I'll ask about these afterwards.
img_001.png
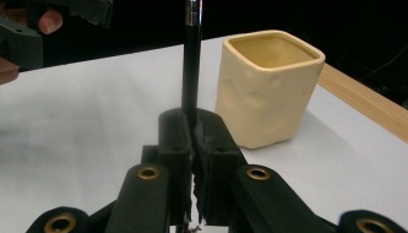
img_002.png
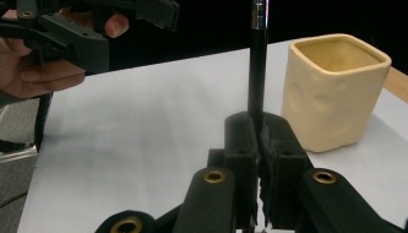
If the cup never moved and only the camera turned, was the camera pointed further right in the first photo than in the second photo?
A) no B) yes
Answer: B
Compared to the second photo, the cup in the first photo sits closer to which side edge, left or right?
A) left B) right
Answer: A
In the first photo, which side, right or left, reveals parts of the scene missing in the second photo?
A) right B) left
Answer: A
